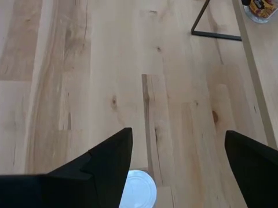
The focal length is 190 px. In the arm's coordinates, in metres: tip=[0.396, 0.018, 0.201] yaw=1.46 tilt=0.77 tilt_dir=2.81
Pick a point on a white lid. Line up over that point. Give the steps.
White lid: at (138, 189)
Where the gripper would land: (140, 165)
Gap right in the picture ~ -0.013 m
Gap up in the picture ~ -0.032 m
Picture right, in the arm's axes = (cos(yaw), sin(yaw)) = (cos(1.46), sin(1.46)) = (0.111, 0.994)
Picture up, in the arm's axes = (-sin(yaw), cos(yaw)) = (-0.994, 0.111)
Move = gap right * picture right + gap up * picture up = -0.013 * (0.111, 0.994) + (-0.032) * (-0.994, 0.111) = (0.030, -0.016) m
Target = tip + move = (0.396, 0.018) + (0.030, -0.016) = (0.426, 0.002) m
Distance to move = sqrt(0.030**2 + (-0.016)**2) = 0.034 m
Lined up already (within 0.02 m)? 0.034 >= 0.02, so no
